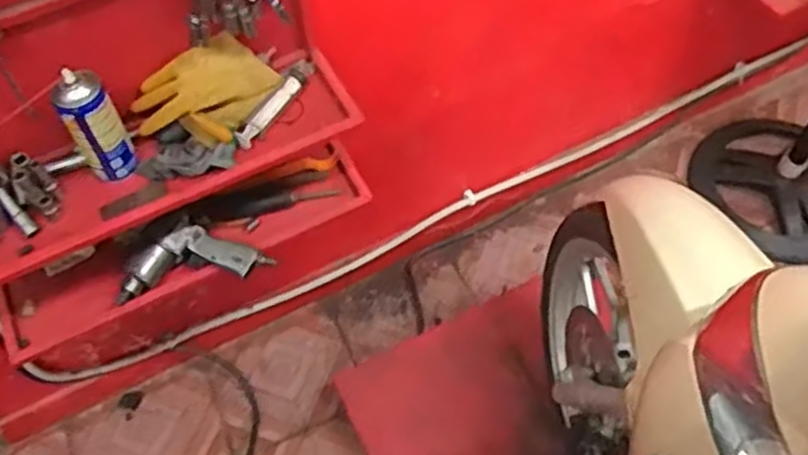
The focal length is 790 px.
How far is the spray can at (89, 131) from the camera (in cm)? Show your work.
Opposite edges: (63, 67), (124, 178)
Real size ≈ 16.5 cm
Apparent size = √((124 − 63)² + (178 − 67)²) = 127 px
Distance from the camera = focal length × real size ÷ apparent size = 790 × 16.5 ÷ 127 = 102.6 cm
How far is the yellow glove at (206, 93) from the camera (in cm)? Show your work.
Opposite edges: (231, 34), (139, 136)
Real size ≈ 18.6 cm
Apparent size = √((231 − 139)² + (136 − 34)²) = 137 px
Distance from the camera = focal length × real size ÷ apparent size = 790 × 18.6 ÷ 137 = 107.3 cm
